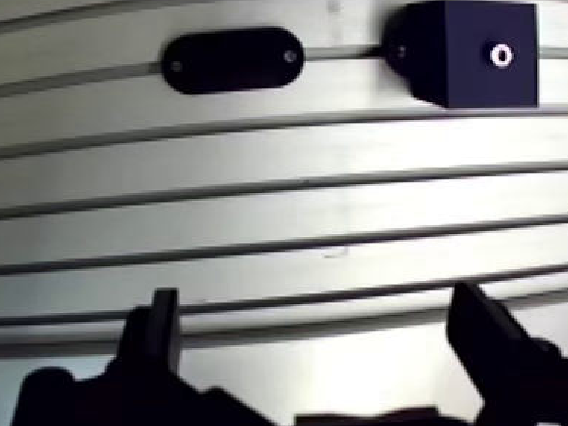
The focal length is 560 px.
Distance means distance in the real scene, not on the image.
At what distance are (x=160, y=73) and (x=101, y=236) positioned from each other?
13.9 cm

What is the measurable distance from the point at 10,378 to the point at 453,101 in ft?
1.424

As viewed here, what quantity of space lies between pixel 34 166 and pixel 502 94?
1.166 ft

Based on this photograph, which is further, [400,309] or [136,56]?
[400,309]

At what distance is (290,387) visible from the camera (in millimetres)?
488

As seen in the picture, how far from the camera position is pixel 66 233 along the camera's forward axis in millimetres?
432

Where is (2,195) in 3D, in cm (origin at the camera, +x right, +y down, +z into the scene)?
(-22.7, -1.6, 41.5)

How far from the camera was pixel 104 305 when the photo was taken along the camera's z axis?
453 mm

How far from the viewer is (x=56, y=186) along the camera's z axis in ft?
1.374

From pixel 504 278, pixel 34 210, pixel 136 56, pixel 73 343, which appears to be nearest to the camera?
pixel 136 56

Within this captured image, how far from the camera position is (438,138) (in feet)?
1.457

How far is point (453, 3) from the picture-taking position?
34.4 cm

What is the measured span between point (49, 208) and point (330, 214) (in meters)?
0.228

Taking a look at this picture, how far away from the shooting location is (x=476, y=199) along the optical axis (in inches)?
18.27

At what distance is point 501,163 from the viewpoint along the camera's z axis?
45.8 cm

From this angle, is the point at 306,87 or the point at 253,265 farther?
the point at 253,265

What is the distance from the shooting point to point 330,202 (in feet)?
1.477

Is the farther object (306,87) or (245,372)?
(245,372)

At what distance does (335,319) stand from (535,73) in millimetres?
262

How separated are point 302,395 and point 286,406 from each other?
0.70 inches

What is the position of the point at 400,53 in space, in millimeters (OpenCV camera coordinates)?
(90, -121, 410)

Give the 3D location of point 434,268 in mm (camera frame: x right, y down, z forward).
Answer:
(132, 47, 478)

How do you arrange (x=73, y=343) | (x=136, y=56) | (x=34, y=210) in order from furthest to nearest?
1. (x=73, y=343)
2. (x=34, y=210)
3. (x=136, y=56)
